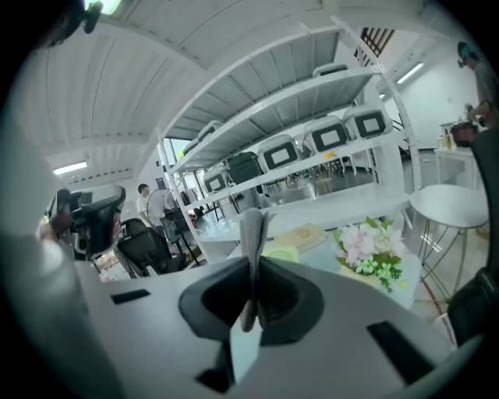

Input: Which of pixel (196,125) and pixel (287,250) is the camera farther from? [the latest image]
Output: pixel (196,125)
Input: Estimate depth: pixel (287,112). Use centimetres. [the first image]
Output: 79.5
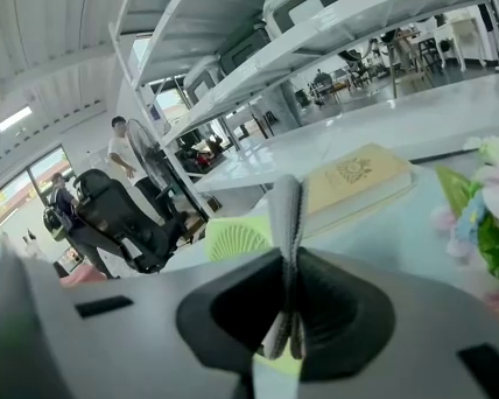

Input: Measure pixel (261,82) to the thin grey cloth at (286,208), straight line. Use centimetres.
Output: 98.0
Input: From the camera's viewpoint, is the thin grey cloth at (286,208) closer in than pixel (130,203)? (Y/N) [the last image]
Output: Y
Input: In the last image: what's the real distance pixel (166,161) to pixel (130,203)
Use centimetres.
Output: 80.2
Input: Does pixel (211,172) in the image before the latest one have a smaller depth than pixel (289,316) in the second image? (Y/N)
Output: N
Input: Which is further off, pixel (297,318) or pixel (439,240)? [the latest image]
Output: pixel (439,240)
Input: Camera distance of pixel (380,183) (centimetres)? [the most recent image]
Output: 22.2
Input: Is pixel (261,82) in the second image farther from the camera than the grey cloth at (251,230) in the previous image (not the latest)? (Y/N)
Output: Y
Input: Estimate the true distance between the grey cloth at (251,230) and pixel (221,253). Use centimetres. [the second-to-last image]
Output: 230.1
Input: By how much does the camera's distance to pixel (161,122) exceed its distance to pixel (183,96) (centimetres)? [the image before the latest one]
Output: 30.5
